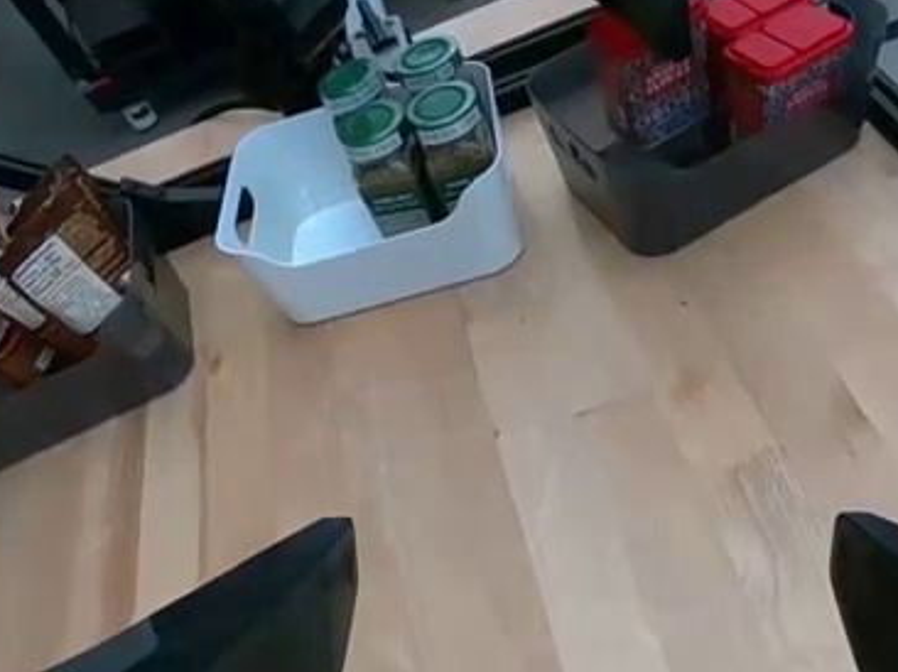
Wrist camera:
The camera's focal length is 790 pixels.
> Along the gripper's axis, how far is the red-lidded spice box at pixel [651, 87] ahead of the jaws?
The red-lidded spice box at pixel [651, 87]: 418 mm.
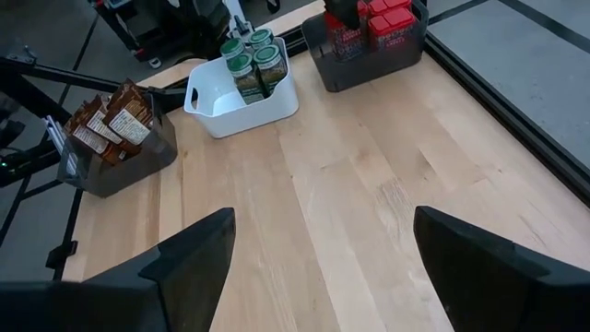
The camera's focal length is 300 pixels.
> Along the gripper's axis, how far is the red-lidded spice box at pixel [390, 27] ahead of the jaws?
The red-lidded spice box at pixel [390, 27]: 415 mm.
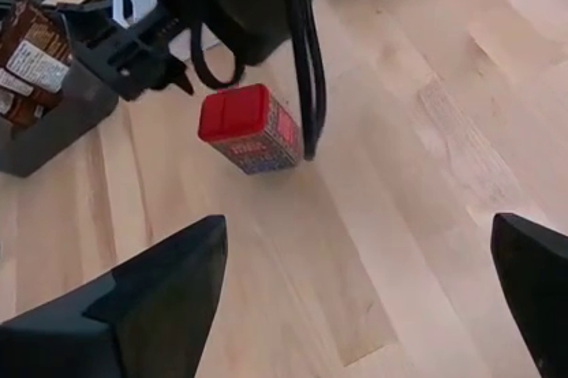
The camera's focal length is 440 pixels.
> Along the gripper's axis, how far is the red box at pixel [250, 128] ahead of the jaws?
The red box: 257 mm.
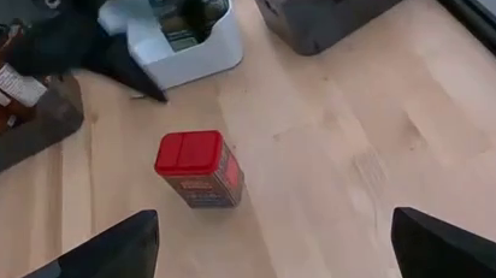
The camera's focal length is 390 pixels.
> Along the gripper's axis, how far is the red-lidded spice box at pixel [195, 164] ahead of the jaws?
The red-lidded spice box at pixel [195, 164]: 241 mm.
